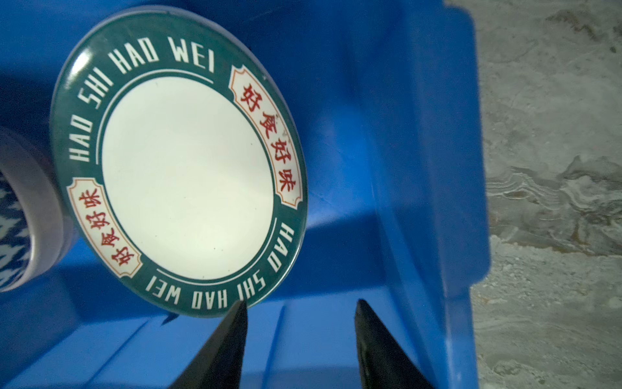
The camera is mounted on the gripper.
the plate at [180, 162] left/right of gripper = left
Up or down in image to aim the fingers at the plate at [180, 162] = up
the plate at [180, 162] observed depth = 6 inches
